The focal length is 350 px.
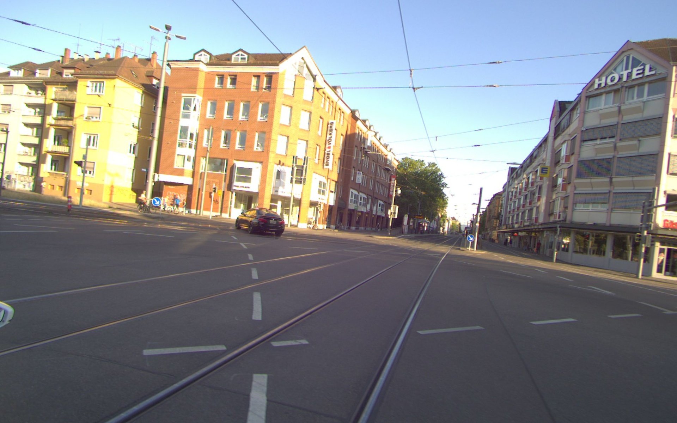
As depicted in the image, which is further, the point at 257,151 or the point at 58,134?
the point at 58,134

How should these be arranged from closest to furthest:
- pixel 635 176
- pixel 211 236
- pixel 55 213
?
1. pixel 211 236
2. pixel 55 213
3. pixel 635 176

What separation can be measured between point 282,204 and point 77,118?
27598 millimetres

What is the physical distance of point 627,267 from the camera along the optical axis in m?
29.8

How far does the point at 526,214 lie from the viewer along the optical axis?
2312 inches

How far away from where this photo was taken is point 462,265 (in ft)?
53.8

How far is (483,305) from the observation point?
7.53 meters

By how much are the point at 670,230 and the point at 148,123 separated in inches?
2278

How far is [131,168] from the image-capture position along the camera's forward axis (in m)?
46.1

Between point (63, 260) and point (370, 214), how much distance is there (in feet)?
207

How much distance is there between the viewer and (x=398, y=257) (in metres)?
16.5

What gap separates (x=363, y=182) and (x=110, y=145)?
1503 inches

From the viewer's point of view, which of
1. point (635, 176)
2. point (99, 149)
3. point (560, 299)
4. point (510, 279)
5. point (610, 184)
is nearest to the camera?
point (560, 299)

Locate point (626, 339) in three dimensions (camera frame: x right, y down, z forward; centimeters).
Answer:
(495, 198, 602)

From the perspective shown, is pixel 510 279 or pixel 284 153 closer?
pixel 510 279

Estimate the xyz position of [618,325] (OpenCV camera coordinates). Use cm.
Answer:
(560, 203, 700)

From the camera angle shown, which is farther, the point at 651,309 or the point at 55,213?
the point at 55,213

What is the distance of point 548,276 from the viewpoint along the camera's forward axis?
15.9 metres

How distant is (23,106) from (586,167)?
71.9 m

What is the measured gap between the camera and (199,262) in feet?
27.9

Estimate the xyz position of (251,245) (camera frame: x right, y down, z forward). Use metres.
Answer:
(-3.42, 0.92, 13.42)

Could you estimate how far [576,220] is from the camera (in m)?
33.3

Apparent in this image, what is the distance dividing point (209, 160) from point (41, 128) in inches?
1163
